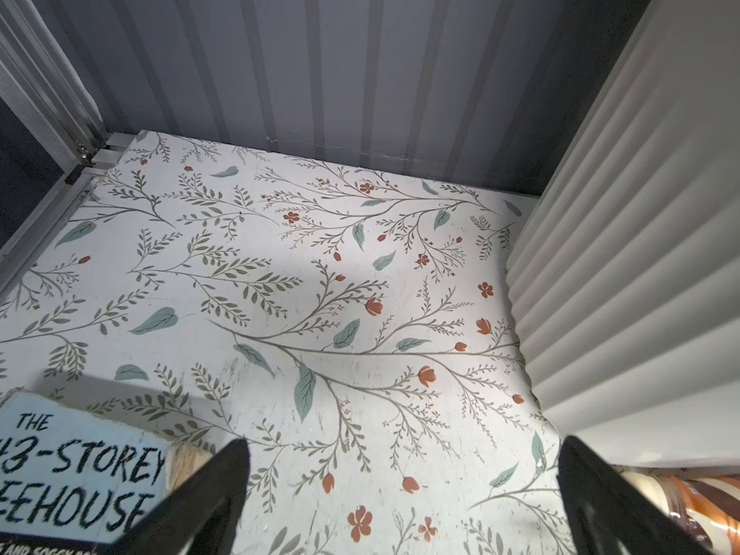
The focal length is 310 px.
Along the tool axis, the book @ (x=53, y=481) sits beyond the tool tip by 4.7 centimetres.
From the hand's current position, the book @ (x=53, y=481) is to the left.
